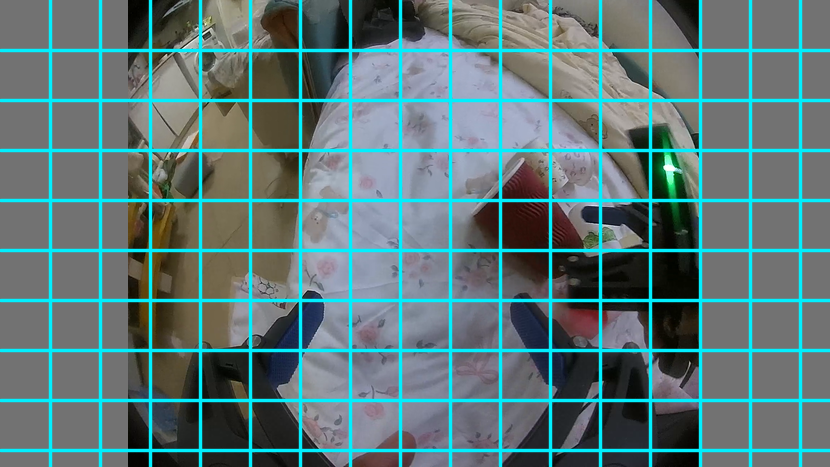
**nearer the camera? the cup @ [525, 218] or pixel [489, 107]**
the cup @ [525, 218]

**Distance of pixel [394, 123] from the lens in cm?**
around 29.4 cm

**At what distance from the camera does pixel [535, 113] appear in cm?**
around 35.7 cm

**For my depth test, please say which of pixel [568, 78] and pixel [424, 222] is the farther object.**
pixel [568, 78]

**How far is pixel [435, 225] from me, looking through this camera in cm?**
around 24.4 cm

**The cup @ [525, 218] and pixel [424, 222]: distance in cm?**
around 10.9 cm

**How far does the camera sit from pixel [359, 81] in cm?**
around 31.3 cm

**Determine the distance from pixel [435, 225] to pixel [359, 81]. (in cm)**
around 28.8 cm

